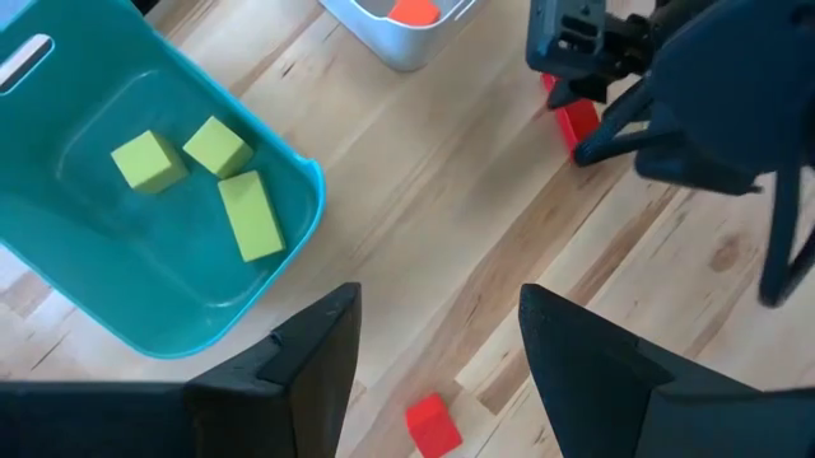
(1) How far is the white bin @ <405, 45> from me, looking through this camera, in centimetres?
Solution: 27.3 cm from the camera.
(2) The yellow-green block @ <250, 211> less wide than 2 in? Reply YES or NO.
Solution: YES
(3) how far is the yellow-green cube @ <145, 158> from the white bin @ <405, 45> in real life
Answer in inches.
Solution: It comes to 7.4 in.
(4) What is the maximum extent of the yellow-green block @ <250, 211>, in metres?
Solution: I make the yellow-green block @ <250, 211> about 0.060 m.
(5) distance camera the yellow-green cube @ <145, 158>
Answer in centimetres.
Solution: 27.3 cm, roughly.
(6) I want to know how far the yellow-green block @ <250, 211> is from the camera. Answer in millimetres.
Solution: The yellow-green block @ <250, 211> sits about 291 mm away.
